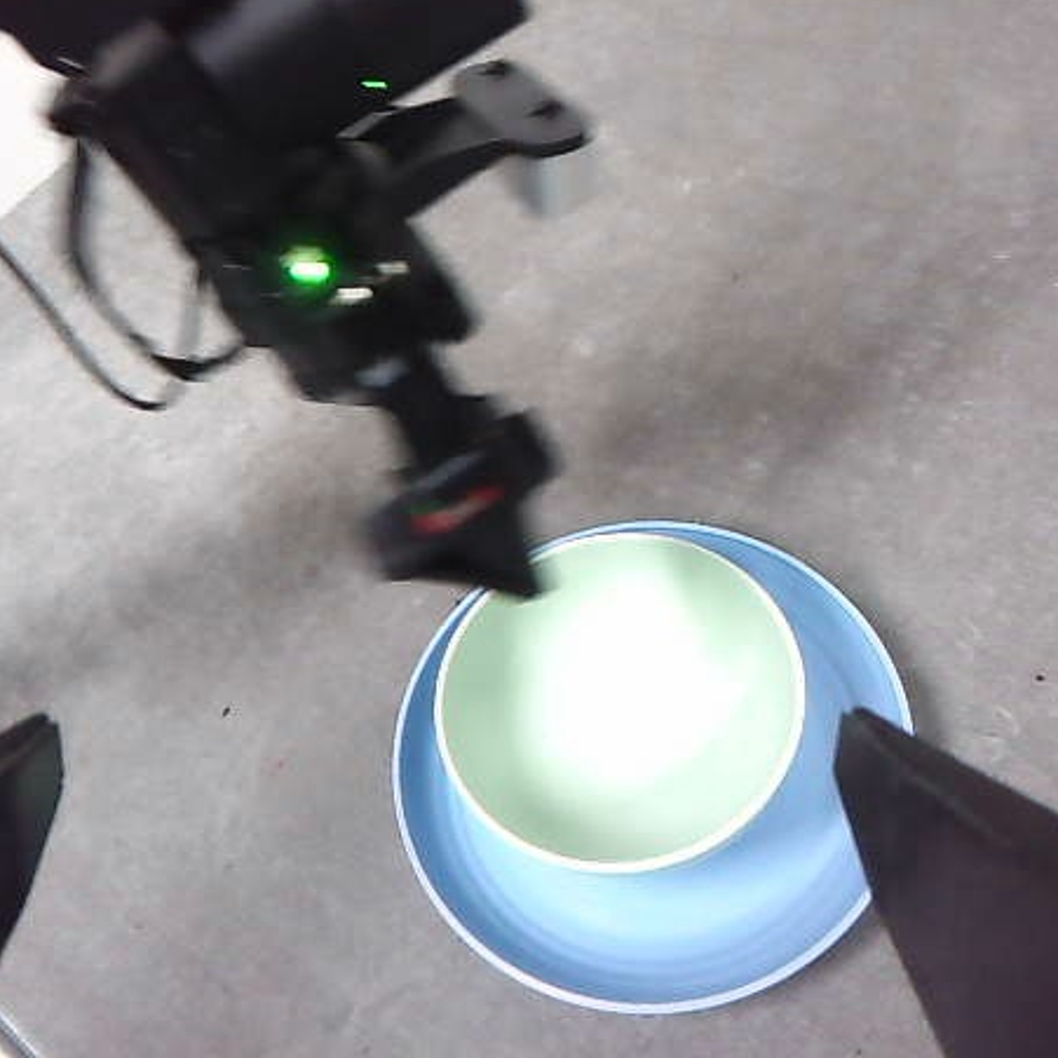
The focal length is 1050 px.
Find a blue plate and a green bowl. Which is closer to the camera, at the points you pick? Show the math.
Blue plate: pixel (697, 934), depth ≈ 38.5 cm
Green bowl: pixel (620, 711), depth ≈ 44.5 cm
Comparison: 38.5 < 44.5
Closer: blue plate
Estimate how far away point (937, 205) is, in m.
0.572
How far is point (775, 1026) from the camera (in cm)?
36.6
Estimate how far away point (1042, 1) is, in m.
0.648
